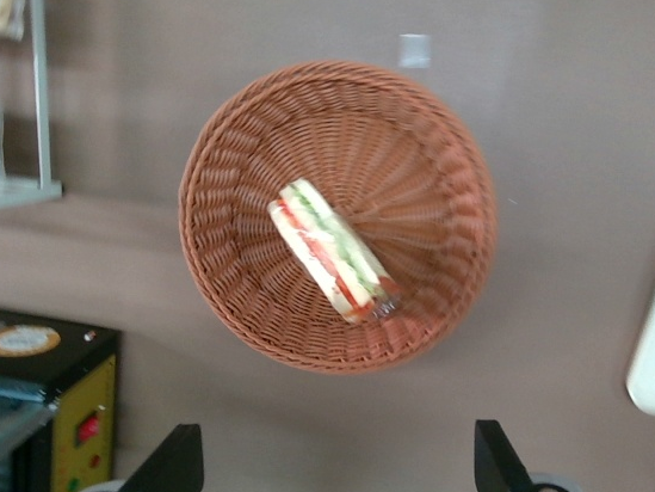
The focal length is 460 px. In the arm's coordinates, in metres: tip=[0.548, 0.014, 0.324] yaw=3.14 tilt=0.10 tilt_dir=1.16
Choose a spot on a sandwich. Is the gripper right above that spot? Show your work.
Sandwich: at (331, 253)
Spot straight below the gripper: (365, 246)
Error right in the picture ≈ -0.029 m
Error up in the picture ≈ -0.004 m
Picture right, in the arm's axes = (cos(yaw), sin(yaw)) = (cos(3.14), sin(3.14)) = (-1.000, 0.002)
Picture up, in the arm's axes = (-sin(yaw), cos(yaw)) = (-0.002, -1.000)
Move = error right * picture right + error up * picture up = -0.029 * (-1.000, 0.002) + (-0.004) * (-0.002, -1.000) = (0.029, 0.004) m
New position = tip + move = (0.548, 0.014) + (0.029, 0.004) = (0.577, 0.018) m
Distance to move = sqrt(0.029^2 + 0.004^2) = 0.029 m
Lined up (within 0.02 m)? 0.029 >= 0.02, so no
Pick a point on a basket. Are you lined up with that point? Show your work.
Basket: at (241, 168)
Spot straight below the gripper: (365, 246)
Error right in the picture ≈ -0.125 m
Error up in the picture ≈ 0.062 m
Picture right, in the arm's axes = (cos(yaw), sin(yaw)) = (cos(3.14), sin(3.14)) = (-1.000, 0.002)
Picture up, in the arm's axes = (-sin(yaw), cos(yaw)) = (-0.002, -1.000)
Move = error right * picture right + error up * picture up = -0.125 * (-1.000, 0.002) + 0.062 * (-0.002, -1.000) = (0.125, -0.062) m
New position = tip + move = (0.548, 0.014) + (0.125, -0.062) = (0.673, -0.048) m
Distance to move = sqrt(0.125^2 + (-0.062)^2) = 0.140 m
Lined up (within 0.02 m)? 0.140 >= 0.02, so no
